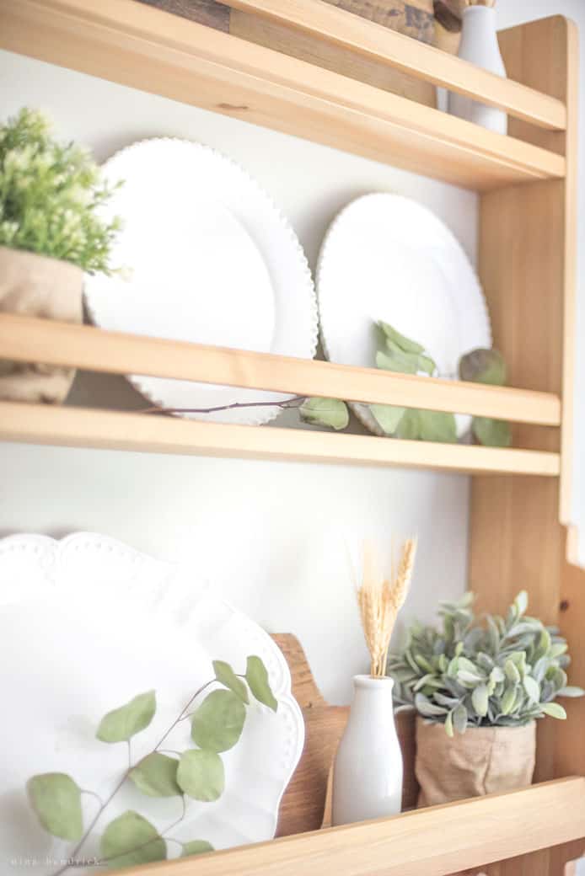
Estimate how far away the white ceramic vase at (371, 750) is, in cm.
109.0
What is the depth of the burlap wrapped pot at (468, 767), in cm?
119.4
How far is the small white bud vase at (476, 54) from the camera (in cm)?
130.2
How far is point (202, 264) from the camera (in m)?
1.125
